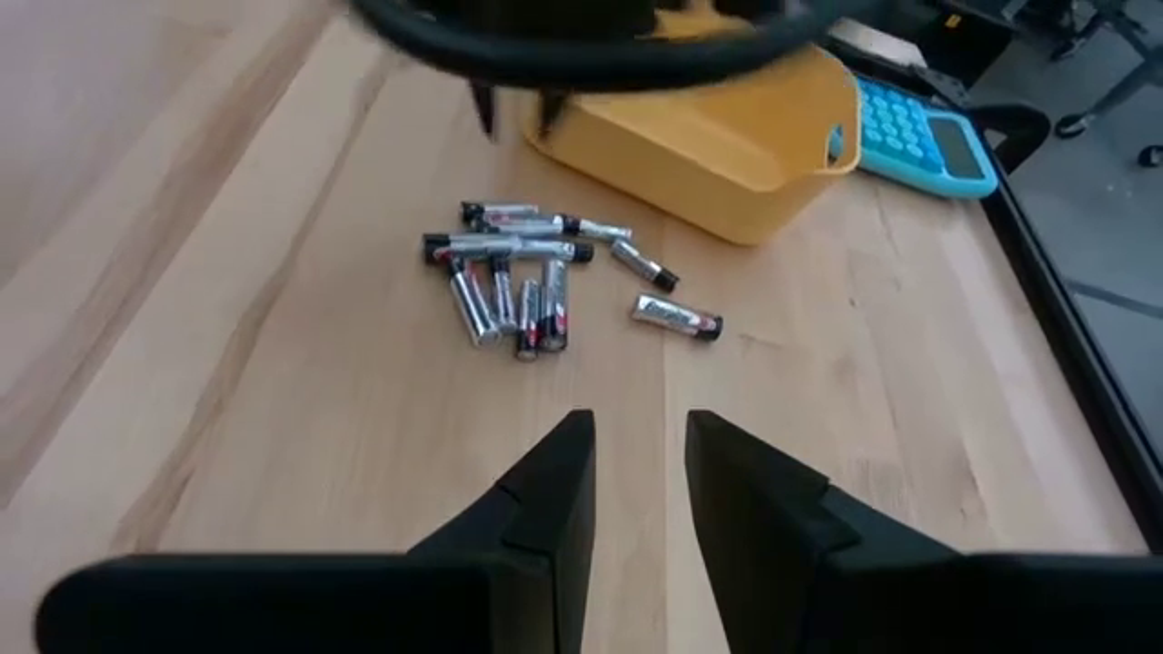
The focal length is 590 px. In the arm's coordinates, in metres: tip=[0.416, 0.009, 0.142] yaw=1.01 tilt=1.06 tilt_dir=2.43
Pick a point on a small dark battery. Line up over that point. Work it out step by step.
Small dark battery: pixel (531, 289)
Going straight down, the gripper lands at: (507, 614)
Gap right in the image: about -0.004 m
Gap up in the image: about 0.151 m
Image right, in the arm's axes = (cos(yaw), sin(yaw)) = (cos(1.01), sin(1.01)) = (0.532, 0.847)
Image up, in the arm's axes = (-sin(yaw), cos(yaw)) = (-0.847, 0.532)
Move = gap right * image right + gap up * image up = -0.004 * (0.532, 0.847) + 0.151 * (-0.847, 0.532) = (-0.130, 0.077) m
Target = tip + move = (0.416, 0.009) + (-0.130, 0.077) = (0.286, 0.086) m
Distance to move = sqrt((-0.130)^2 + 0.077^2) = 0.151 m
Already lined up (within 0.02 m)? 0.151 >= 0.02, so no
